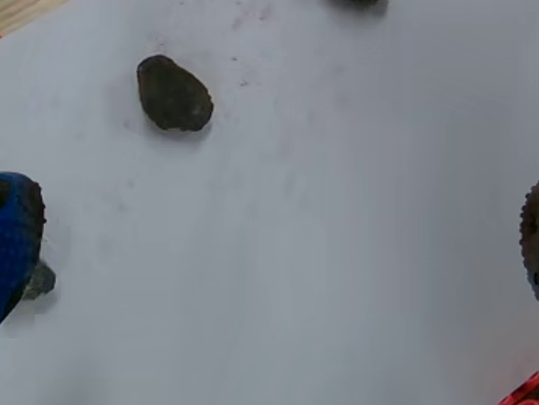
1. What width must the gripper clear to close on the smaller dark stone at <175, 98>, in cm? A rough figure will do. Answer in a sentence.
The span of the smaller dark stone at <175, 98> from edge to edge is 2 centimetres.
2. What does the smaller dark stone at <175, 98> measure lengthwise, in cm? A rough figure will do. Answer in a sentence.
Lengthwise, the smaller dark stone at <175, 98> comes in at around 3 centimetres.
